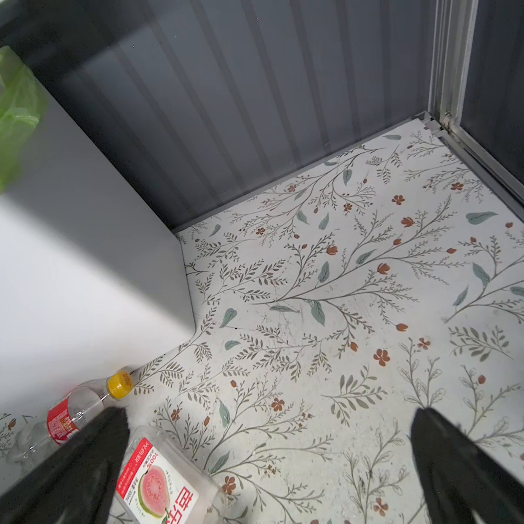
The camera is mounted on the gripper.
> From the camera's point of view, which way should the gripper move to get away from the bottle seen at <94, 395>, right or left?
Right.
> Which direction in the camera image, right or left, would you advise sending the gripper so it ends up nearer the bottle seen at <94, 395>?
Left.
